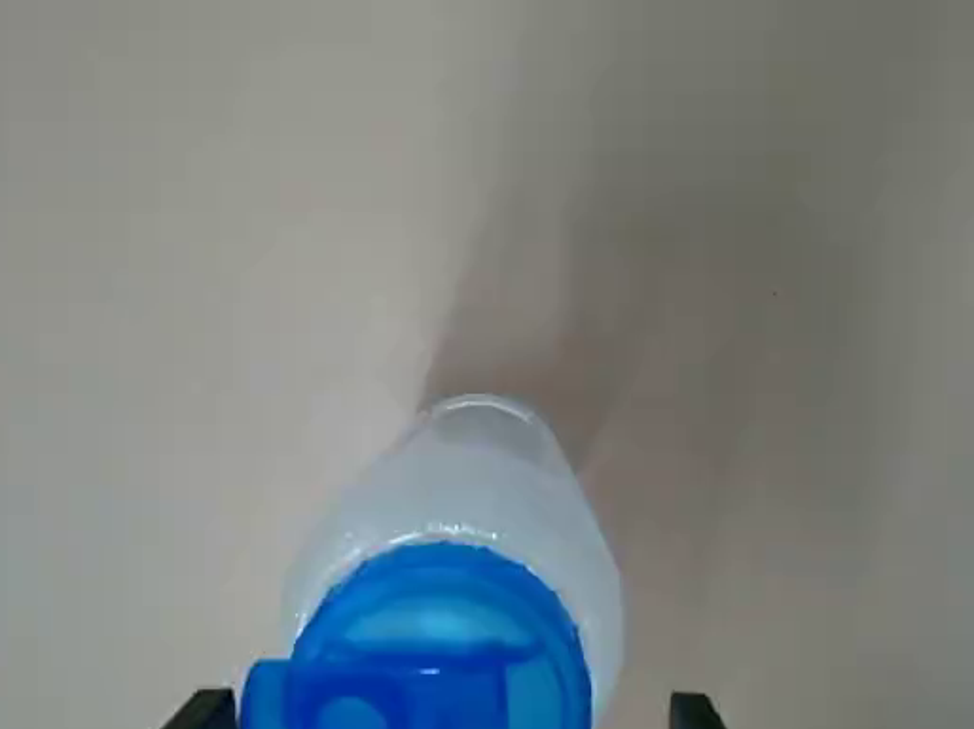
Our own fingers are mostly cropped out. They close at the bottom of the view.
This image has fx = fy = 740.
the blue cap seen at [427, 705] less than 50 mm from the end effector fingertips
Yes
